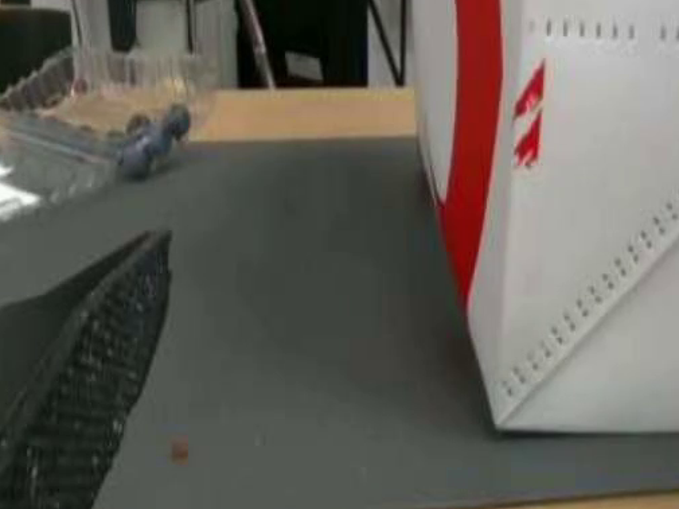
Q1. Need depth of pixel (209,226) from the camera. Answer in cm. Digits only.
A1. 38.5

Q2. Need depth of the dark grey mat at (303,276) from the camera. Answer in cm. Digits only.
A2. 31.4

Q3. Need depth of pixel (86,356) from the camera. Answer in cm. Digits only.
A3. 9.5

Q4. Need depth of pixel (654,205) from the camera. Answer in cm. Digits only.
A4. 17.4

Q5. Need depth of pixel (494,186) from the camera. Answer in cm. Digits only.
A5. 19.2

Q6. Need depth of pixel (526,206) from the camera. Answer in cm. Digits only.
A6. 17.7

